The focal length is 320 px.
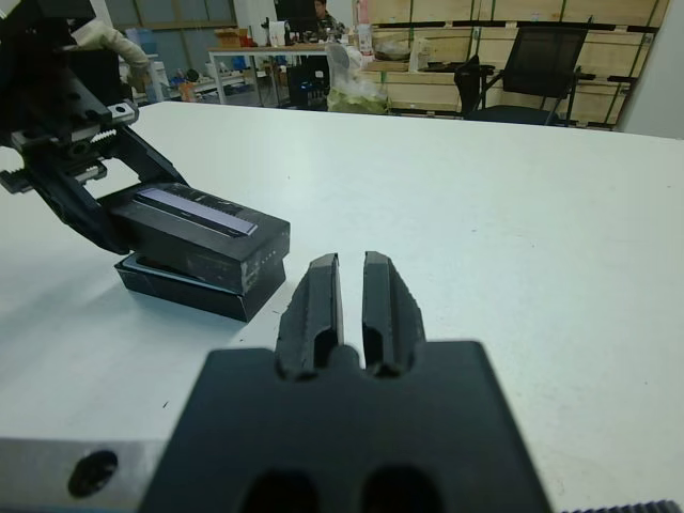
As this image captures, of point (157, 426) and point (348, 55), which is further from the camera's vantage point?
point (348, 55)

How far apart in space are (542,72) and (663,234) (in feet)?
7.11

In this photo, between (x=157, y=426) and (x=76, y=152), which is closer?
(x=157, y=426)

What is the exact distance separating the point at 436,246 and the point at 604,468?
176 mm

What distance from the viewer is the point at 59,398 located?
0.524 ft

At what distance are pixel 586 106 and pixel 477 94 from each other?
0.80 metres

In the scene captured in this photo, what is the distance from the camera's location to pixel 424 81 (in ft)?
7.56

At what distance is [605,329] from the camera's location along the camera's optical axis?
19.0cm

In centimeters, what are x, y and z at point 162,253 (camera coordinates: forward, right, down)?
(19.6, -11.8, -1.3)

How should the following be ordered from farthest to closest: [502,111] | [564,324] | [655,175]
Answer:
[502,111] > [655,175] > [564,324]

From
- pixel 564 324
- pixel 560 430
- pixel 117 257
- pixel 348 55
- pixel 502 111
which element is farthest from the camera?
pixel 348 55

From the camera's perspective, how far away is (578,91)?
208.4 cm

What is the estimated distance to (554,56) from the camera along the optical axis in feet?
5.99

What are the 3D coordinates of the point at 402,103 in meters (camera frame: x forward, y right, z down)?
(2.449, 0.379, -1.322)

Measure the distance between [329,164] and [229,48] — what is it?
356.3cm

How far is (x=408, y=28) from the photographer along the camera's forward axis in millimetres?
2403

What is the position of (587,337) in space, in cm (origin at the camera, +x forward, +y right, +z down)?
(18.5, 13.8, 3.7)

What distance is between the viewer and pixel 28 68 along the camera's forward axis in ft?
0.58

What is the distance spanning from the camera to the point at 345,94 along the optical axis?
2.31 m

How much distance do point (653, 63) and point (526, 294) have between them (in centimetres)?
257.9

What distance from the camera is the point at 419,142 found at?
0.50 meters

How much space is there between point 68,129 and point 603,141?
63.3 cm

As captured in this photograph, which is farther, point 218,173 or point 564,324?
point 218,173
